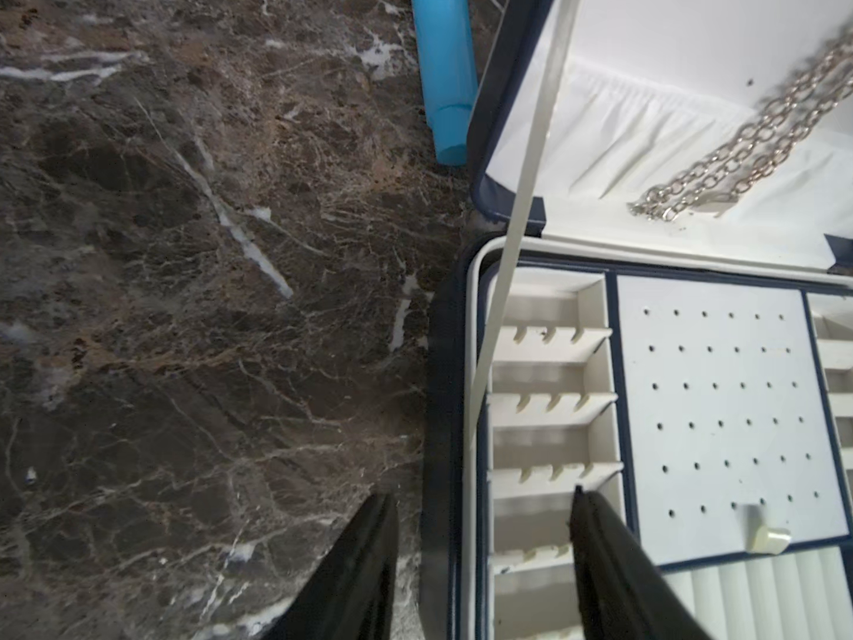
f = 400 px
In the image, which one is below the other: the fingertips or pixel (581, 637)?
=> Pixel (581, 637)
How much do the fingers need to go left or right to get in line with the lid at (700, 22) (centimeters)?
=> Right: 6.5 centimeters
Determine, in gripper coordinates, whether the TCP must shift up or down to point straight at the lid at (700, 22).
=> Up
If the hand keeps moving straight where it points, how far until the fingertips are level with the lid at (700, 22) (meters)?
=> ~0.077 meters
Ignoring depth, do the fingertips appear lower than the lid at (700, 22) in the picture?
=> Yes
